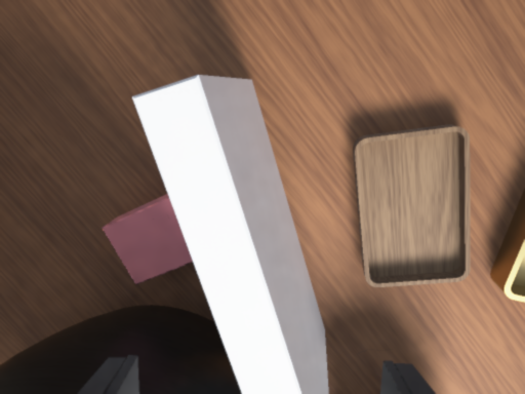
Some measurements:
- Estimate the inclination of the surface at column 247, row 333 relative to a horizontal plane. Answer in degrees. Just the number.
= 0
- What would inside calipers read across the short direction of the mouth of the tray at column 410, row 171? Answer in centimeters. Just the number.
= 5
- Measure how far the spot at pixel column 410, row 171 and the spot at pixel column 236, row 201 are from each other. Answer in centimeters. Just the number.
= 13
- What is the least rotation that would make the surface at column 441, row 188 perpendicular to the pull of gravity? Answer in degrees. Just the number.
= 0
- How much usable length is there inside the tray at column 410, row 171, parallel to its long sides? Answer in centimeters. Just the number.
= 8
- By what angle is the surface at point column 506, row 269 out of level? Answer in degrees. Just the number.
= 89
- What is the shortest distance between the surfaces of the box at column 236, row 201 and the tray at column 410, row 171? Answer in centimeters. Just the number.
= 3
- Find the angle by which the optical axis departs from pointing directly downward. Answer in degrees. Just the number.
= 18
